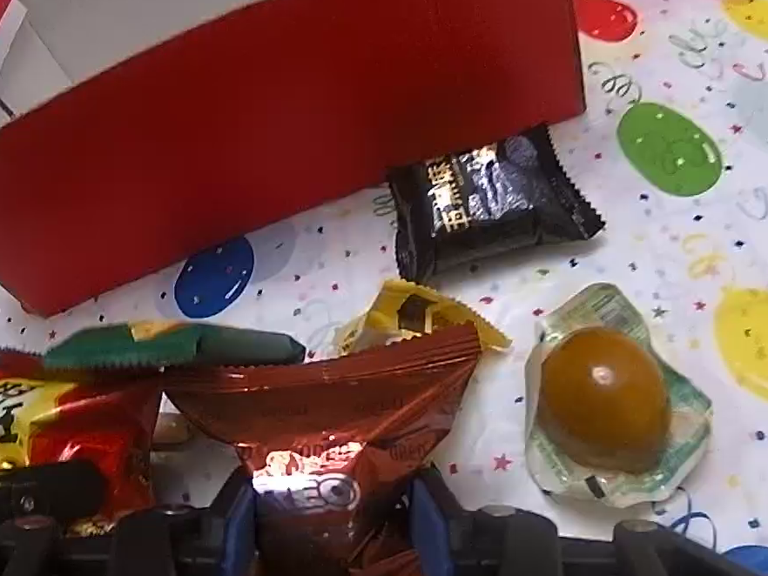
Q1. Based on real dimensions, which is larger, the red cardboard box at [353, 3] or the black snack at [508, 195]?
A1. the red cardboard box

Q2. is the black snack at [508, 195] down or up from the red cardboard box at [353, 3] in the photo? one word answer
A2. down

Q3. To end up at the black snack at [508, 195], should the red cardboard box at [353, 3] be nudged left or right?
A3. right

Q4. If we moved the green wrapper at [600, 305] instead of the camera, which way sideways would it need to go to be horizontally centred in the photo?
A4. left

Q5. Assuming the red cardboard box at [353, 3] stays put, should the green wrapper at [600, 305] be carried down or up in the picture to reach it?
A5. up

